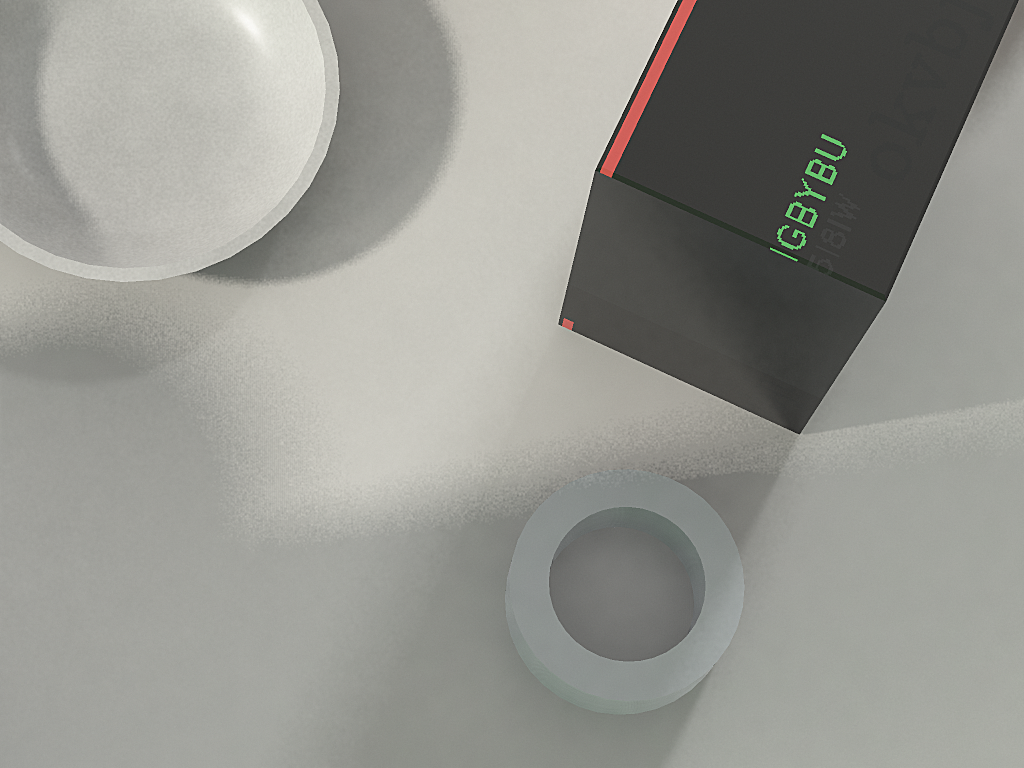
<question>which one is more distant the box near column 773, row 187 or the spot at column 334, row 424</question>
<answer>spot at column 334, row 424</answer>
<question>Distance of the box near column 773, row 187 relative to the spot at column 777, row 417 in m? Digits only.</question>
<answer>0.093</answer>
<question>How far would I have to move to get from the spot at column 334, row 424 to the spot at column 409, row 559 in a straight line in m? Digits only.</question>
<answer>0.033</answer>
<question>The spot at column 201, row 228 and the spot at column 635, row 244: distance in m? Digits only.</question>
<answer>0.108</answer>
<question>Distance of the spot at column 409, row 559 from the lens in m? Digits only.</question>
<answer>0.521</answer>
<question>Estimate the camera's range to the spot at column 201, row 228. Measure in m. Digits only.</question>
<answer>0.531</answer>
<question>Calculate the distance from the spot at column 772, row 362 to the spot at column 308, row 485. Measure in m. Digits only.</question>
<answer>0.102</answer>
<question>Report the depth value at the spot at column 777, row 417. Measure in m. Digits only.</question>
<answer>0.528</answer>
